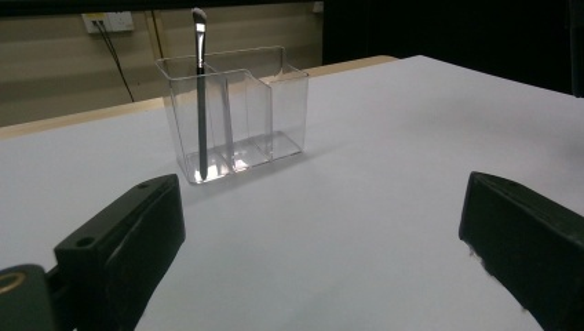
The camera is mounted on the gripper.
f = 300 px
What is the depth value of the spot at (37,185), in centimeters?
roughly 27.4cm
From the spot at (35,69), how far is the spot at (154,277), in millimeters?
roughly 1484mm
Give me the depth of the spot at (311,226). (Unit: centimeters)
roughly 24.1cm
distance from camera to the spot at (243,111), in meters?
roughly 0.265m
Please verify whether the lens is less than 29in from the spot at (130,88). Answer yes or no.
no
